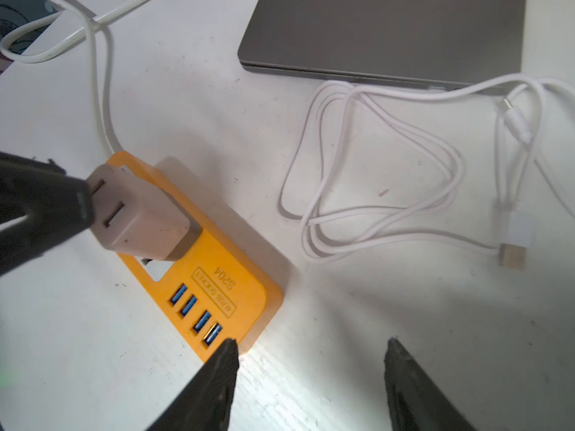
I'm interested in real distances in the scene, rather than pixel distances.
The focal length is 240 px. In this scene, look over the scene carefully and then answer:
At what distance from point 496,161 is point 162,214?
0.205 m

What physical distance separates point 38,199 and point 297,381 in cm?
14.4

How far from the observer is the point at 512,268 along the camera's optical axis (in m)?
0.133

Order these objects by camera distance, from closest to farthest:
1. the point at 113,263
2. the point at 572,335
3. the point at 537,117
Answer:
1. the point at 572,335
2. the point at 537,117
3. the point at 113,263

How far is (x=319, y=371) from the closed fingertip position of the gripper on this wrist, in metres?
0.063

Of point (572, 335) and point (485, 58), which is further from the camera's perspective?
point (485, 58)

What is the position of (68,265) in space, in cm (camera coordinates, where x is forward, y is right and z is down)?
(20.7, -17.3, 3.7)

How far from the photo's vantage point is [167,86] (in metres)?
0.235

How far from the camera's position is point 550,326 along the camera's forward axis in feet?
0.401

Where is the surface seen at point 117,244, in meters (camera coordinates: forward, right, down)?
(0.112, -0.074, 0.012)

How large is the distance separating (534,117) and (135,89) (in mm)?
331

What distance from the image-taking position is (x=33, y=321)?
0.659ft

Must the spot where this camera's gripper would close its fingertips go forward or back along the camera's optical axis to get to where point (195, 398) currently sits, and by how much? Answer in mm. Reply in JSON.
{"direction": "back", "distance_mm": 25}

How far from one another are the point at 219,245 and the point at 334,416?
11.3 centimetres

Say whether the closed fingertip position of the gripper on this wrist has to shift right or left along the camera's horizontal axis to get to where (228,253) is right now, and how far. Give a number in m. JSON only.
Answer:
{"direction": "left", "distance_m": 0.043}

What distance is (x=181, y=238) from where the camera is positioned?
5.55 inches

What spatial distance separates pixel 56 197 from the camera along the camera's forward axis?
0.287 ft

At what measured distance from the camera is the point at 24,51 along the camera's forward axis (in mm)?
306

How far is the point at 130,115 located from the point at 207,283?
7.20 inches

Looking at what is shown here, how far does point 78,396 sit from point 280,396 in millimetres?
141

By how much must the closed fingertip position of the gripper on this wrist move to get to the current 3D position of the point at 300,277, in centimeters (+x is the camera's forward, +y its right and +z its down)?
(6.6, 0.0, -1.1)

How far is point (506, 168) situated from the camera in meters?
0.147

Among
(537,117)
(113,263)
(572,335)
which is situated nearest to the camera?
(572,335)

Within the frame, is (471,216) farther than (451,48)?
No

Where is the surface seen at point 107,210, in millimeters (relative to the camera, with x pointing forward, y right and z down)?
(114, -79, -2)

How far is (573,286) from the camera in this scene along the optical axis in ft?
0.406

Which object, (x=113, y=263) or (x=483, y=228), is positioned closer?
(x=483, y=228)
